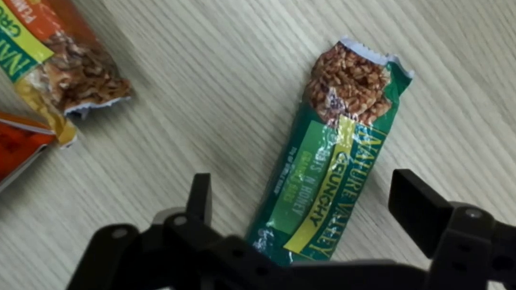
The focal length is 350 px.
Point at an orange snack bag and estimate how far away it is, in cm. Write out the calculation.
Location: (26, 21)
Edge pixels: (0, 64), (76, 11)
Size in the image = sqrt((76 - 0)^2 + (64 - 11)^2) = 93 px
Real size ≈ 4.0 cm
Depth = focal length * real size / size in the image = 350 * 4.0 / 93 = 15.1 cm
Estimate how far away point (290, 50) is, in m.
0.177
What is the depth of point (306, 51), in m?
0.177
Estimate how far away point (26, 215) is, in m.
0.185
